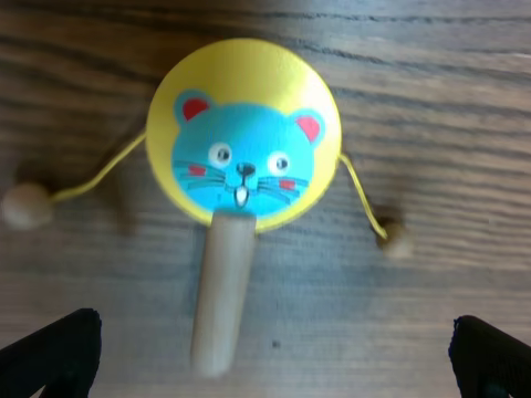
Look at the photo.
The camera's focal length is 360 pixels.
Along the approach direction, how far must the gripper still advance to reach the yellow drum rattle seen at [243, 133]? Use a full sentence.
The fingertips would come level with the yellow drum rattle seen at [243, 133] after a forward move of 0.7 inches.
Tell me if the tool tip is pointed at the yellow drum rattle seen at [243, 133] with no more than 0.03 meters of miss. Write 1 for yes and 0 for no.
0
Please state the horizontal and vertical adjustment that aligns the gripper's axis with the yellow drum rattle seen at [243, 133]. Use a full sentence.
Aligning the claw with the yellow drum rattle seen at [243, 133] in the end effector's frame takes 0.3 inches to the left and 1.9 inches up.
